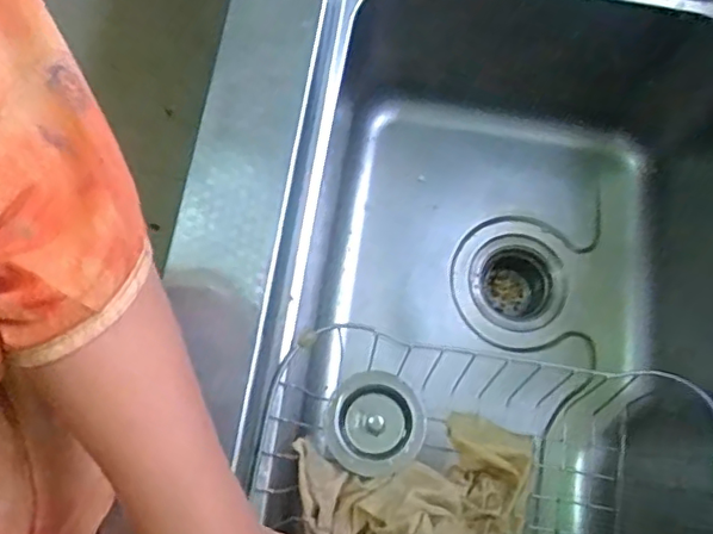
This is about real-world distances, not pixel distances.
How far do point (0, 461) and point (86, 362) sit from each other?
0.101 metres

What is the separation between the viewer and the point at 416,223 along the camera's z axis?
2.627 ft

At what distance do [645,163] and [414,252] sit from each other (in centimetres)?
27.6

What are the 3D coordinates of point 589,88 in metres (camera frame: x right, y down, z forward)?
(0.250, -0.191, 0.725)

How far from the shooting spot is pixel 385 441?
0.575 meters

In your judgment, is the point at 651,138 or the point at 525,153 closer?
the point at 651,138

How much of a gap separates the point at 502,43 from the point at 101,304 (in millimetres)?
568

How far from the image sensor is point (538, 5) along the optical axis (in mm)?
656

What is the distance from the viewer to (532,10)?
0.663m

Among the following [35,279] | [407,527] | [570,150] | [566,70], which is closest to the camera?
[35,279]

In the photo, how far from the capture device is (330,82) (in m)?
0.599

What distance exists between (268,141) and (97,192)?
0.966 ft

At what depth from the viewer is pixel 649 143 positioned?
0.743 m

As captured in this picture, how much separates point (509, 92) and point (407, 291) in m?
0.253

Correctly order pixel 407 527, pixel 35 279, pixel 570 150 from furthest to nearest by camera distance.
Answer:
pixel 570 150 → pixel 407 527 → pixel 35 279

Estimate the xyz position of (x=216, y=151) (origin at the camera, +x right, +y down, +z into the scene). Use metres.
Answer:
(-0.113, -0.093, 0.544)

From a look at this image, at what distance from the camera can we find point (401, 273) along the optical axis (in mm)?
772

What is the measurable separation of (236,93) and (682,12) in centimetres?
40.8

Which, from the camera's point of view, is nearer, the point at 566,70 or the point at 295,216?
the point at 295,216

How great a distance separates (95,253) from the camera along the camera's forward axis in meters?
0.261

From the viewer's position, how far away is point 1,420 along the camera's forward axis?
324mm

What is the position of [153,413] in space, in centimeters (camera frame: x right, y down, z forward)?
(-8.4, 6.1, 28.1)

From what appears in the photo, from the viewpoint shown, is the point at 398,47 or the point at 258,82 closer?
the point at 258,82
